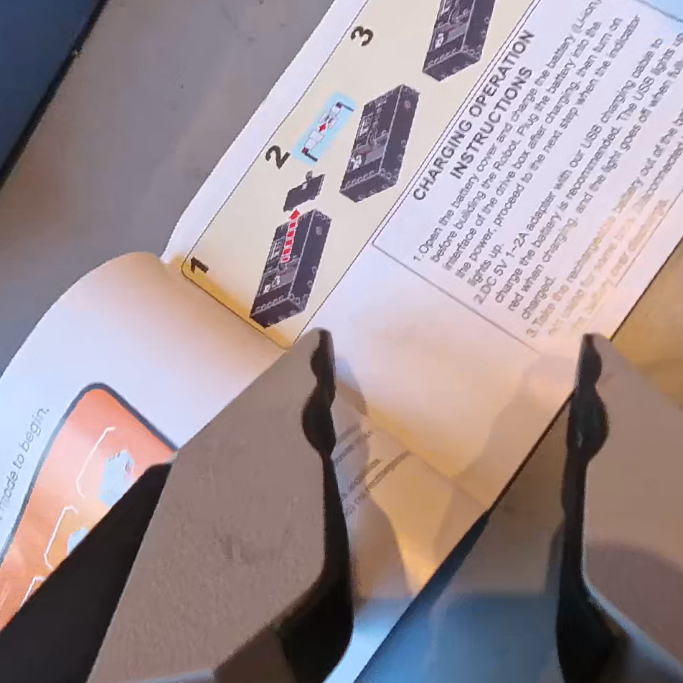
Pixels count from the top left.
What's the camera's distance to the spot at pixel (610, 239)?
I'd estimate 151 millimetres.
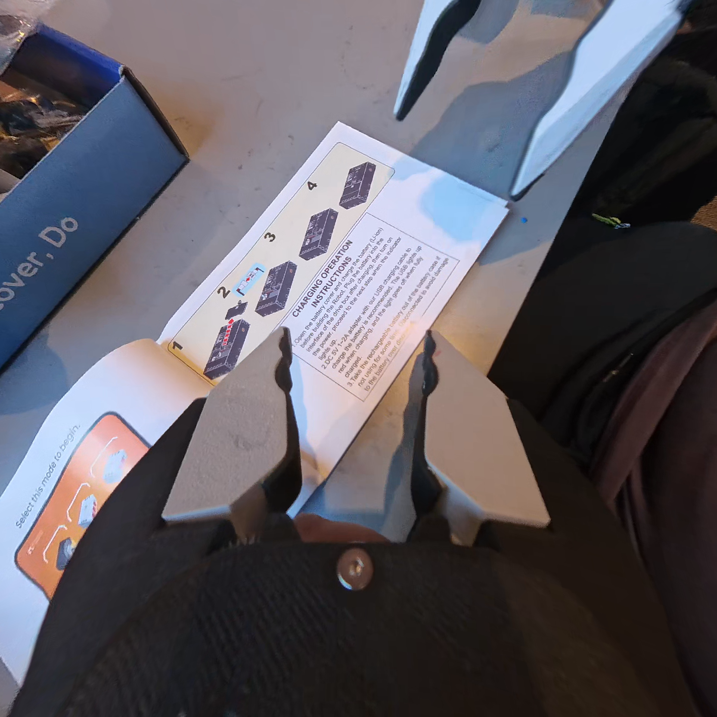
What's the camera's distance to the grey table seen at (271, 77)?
I'd estimate 234 millimetres.
